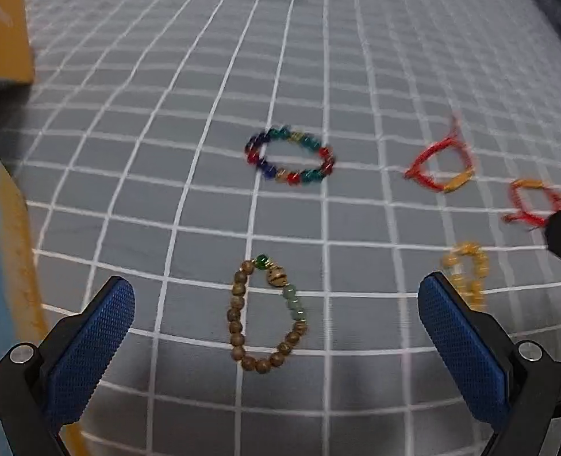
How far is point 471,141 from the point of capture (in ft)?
1.029

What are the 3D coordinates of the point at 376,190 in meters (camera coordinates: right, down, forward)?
(0.074, -0.028, 0.265)

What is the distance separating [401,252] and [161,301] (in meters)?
0.162

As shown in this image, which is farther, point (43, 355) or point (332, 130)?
point (332, 130)

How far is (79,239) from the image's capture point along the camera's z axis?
0.215 m

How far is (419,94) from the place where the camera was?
13.65 inches

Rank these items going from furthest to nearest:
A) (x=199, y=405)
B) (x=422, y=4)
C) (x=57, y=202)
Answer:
1. (x=422, y=4)
2. (x=57, y=202)
3. (x=199, y=405)

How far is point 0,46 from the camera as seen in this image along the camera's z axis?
0.627ft

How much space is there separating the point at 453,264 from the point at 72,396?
24.1cm

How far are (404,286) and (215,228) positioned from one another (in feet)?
0.434

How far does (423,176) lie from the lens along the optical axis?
10.70 inches

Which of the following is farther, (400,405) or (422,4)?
(422,4)

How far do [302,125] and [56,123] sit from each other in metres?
0.225

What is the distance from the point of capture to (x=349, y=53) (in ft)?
1.224

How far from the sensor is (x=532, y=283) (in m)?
0.233

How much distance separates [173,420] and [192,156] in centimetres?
18.8

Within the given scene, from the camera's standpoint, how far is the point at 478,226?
25.7 cm

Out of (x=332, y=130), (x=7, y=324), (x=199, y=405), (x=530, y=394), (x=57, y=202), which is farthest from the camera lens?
(x=332, y=130)

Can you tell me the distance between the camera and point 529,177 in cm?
29.6

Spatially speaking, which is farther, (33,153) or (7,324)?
(33,153)

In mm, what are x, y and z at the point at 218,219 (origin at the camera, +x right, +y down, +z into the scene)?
(-42, -6, 237)

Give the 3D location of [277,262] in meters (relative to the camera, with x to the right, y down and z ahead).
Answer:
(-0.002, 0.022, 0.225)

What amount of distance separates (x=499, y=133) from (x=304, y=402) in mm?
338
